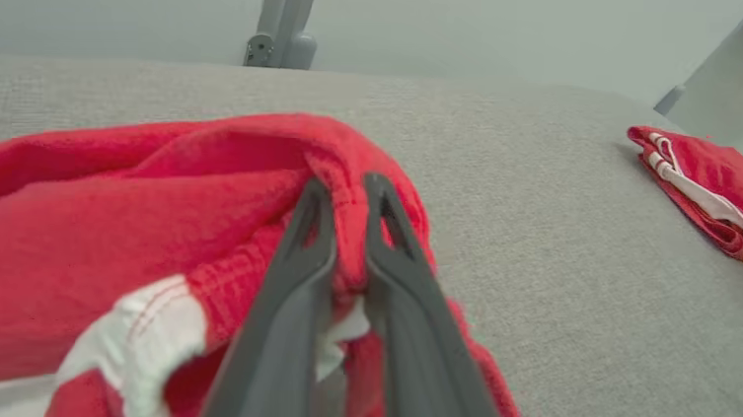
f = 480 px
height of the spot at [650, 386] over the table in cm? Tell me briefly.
Its height is 0.0 cm.
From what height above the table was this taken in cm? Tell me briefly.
It's 19.0 cm up.
